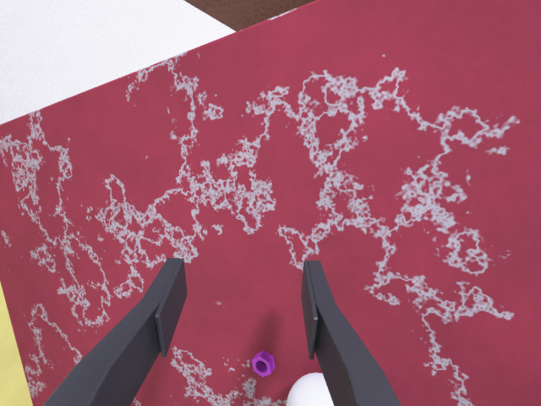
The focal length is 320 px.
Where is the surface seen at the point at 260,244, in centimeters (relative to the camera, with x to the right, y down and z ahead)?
(-0.6, 2.5, 20.0)

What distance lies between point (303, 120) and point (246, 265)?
3.81 inches

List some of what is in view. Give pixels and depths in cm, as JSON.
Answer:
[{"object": "nut", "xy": [259, 366], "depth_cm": 21.2}]

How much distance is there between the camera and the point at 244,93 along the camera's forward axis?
18.7 centimetres

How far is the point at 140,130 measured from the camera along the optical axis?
0.226 m

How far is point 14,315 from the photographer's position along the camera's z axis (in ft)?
1.128

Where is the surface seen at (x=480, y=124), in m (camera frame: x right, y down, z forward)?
(0.093, -0.035, 0.142)

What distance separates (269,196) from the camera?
192 mm

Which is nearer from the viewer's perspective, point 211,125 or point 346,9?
point 346,9

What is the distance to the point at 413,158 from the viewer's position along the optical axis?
156 millimetres

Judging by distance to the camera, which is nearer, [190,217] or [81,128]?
[190,217]

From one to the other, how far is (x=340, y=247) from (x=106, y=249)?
0.633 ft

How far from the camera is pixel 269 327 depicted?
20.8 cm

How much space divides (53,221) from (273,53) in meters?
0.244

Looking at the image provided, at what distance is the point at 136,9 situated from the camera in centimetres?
105.3

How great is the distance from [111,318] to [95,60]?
119.6cm

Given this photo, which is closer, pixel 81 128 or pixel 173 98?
pixel 173 98

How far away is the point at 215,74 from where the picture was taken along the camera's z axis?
19.3cm
